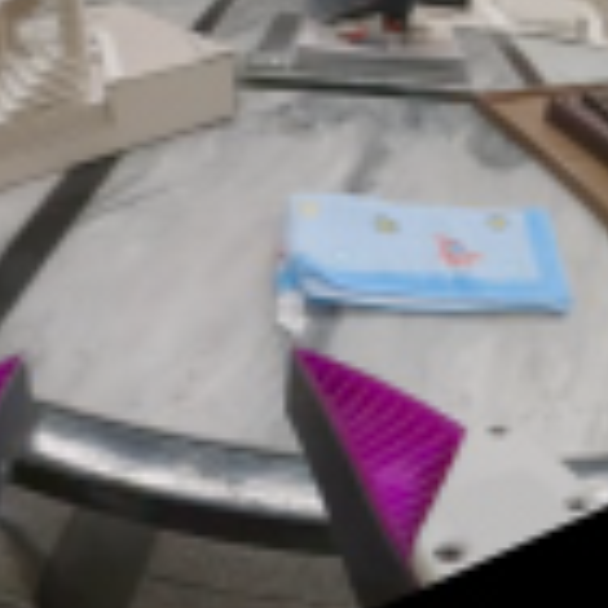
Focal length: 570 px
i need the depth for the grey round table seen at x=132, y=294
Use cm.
Around 44.2 centimetres.
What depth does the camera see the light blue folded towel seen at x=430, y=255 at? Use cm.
Around 47.5 centimetres.
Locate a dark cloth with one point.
Not in this picture.
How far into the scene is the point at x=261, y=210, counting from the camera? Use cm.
Around 53.6 centimetres.
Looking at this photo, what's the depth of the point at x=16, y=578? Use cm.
Around 61.5 centimetres.
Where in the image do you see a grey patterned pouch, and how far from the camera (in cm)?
No grey patterned pouch visible.
